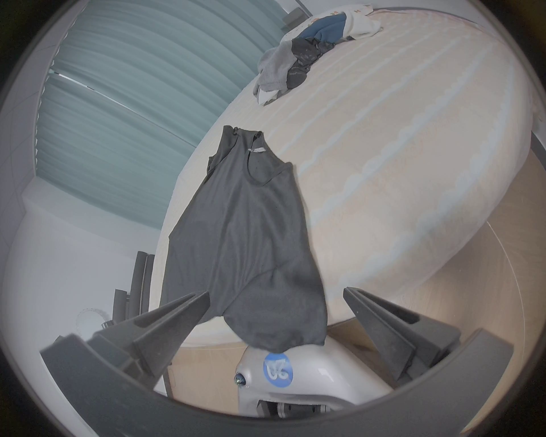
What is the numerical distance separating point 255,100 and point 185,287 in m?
0.702

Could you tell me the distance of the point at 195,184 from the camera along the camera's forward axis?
0.599 m

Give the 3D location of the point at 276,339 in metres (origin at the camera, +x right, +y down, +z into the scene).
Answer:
(0.005, 0.150, 0.152)

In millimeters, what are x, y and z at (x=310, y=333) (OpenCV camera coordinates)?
(41, 126, 134)

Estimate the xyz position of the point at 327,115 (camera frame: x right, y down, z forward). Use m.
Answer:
(0.089, -0.170, 0.203)

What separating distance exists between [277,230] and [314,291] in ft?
0.274

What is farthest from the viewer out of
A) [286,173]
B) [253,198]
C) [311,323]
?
[253,198]

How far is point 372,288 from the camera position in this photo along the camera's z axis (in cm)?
11.2

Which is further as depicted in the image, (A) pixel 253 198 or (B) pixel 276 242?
(A) pixel 253 198

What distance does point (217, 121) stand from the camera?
99.3 centimetres

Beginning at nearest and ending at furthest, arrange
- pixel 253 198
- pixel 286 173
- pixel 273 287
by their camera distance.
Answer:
pixel 273 287 < pixel 286 173 < pixel 253 198

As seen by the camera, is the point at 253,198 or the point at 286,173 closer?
the point at 286,173

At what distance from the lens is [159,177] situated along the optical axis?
1.559 m

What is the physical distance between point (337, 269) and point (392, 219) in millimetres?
68

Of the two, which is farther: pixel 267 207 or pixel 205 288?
pixel 205 288

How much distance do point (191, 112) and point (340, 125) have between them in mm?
1634

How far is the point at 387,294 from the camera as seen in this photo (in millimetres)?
104

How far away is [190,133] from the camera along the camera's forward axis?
131.2 cm

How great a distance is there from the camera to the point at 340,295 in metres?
0.125

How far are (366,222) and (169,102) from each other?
5.956 ft

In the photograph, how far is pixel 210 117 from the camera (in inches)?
49.55

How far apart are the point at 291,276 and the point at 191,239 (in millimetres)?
344

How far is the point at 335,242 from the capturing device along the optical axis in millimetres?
138
